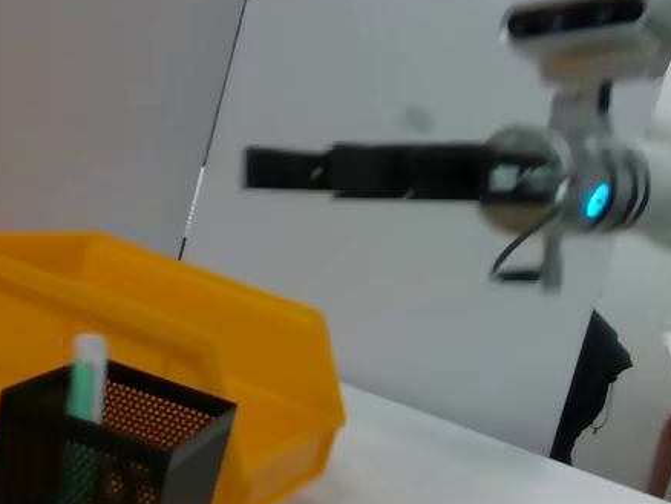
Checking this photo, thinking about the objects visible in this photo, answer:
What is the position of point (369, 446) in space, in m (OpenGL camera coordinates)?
(0.027, -0.152, -0.734)

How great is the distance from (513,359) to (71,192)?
41.9cm

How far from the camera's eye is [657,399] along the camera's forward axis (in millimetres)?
2577

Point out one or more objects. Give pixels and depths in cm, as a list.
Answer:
- trash can (173, 330): 46.7 cm
- pen holder (97, 484): 34.6 cm
- green stick (88, 369): 38.5 cm

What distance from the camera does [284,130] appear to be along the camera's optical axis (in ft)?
3.015

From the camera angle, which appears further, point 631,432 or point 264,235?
point 631,432

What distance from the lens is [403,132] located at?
2.892 ft

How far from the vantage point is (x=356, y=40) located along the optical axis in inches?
35.06

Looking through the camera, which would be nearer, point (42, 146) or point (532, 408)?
point (42, 146)

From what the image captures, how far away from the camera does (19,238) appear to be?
571mm

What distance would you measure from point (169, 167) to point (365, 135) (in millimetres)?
189

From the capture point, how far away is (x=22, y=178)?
0.673 m

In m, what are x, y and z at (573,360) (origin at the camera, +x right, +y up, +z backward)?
(0.215, -0.098, -0.845)

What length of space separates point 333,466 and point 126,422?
28.0cm

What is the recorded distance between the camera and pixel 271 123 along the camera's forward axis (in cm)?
92.2

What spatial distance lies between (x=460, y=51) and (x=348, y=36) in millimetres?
110

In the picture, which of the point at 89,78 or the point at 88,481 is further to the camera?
the point at 89,78

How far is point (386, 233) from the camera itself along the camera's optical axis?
89.3 cm
